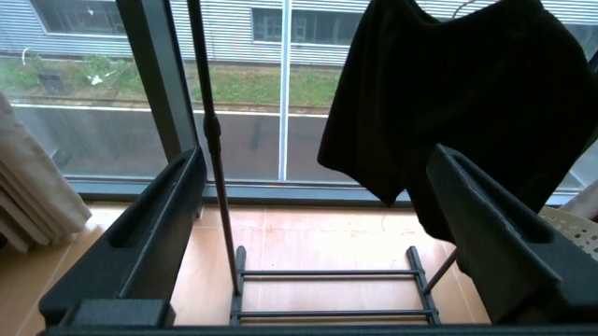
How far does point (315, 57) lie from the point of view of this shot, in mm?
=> About 1107 mm.
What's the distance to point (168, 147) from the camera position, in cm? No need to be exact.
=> I'd estimate 113 cm.
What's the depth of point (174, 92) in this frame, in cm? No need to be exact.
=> Roughly 103 cm.
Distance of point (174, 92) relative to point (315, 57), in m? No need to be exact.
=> My estimate is 0.51 m.
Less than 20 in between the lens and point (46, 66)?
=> Nope
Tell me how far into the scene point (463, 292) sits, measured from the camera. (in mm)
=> It's 1316 mm away.
